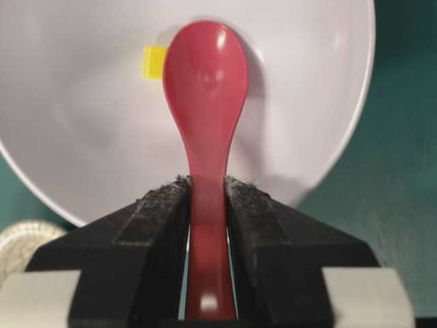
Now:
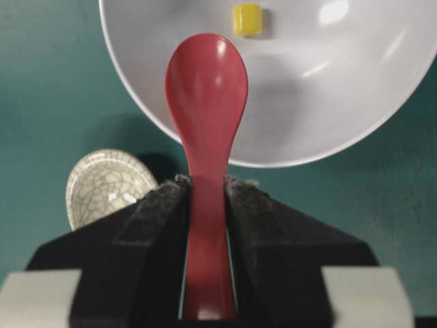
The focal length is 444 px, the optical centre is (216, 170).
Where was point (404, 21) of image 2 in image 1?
[335, 67]
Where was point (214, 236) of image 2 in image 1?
moved
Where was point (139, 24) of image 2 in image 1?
[41, 87]
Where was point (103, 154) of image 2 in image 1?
[24, 226]
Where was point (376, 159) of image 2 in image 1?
[329, 210]
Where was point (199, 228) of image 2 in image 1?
moved
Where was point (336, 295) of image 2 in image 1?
on the gripper
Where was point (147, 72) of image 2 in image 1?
[53, 140]
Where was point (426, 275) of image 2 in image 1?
out of view
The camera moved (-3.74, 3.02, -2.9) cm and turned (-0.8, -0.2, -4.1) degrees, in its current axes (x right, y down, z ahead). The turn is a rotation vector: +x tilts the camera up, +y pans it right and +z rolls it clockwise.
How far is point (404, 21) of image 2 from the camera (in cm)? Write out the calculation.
Match in image 1: (335, 67)
Lens distortion: small
Without the rotation = (335, 67) rotated by (0.8, 0.2, 4.1) degrees = (344, 69)
Disparity in x = 344 − 404 = -60 px
Pixels from centre = 344 − 216 = 128 px
Depth = (focal length × move right − pixels from centre × move ahead) ÷ disparity = (444 × (-3.74) − 128 × (-2.9)) ÷ (-60) = (-1660.56 − (-371.2)) ÷ (-60) = -1289.36 ÷ (-60) = 21.5 cm
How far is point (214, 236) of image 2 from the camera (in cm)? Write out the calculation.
Match in image 1: it moved, so can't triangulate
Estimated depth ≈ 15.0 cm
